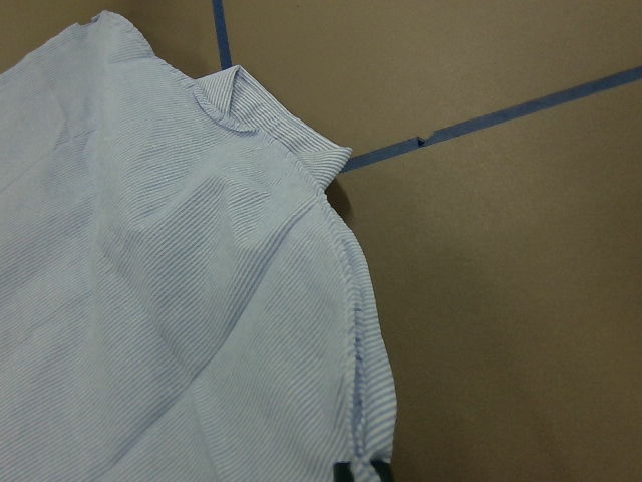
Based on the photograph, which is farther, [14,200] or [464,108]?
[14,200]

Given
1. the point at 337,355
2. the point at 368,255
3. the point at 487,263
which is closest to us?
the point at 337,355

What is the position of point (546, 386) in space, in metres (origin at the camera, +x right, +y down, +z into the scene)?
(0.113, 0.074, 0.234)

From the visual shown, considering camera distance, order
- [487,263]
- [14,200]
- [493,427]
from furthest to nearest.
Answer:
[14,200] → [487,263] → [493,427]

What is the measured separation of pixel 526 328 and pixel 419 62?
21.1 cm

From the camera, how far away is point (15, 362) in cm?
28.6

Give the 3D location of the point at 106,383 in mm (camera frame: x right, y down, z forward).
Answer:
(-122, 81, 262)

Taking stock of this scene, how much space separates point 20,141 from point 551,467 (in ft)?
1.410

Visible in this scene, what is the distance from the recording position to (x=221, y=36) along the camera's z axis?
0.419m

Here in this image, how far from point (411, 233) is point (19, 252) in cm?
26.9

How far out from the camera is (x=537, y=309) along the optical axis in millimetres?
251

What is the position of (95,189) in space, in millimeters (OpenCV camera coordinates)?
(-160, -36, 328)

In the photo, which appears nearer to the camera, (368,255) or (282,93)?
(368,255)

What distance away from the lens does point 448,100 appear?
0.327 m

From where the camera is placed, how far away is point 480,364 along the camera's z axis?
0.806 ft

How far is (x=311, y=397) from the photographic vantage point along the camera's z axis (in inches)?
8.54

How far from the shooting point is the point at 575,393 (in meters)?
0.230

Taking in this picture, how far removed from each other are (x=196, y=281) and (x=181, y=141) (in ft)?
0.378

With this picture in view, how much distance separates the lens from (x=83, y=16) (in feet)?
1.599

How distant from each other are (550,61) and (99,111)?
0.331 metres

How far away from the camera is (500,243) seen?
27.1 centimetres

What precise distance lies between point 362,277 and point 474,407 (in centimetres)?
8.7

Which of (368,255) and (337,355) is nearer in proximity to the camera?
(337,355)
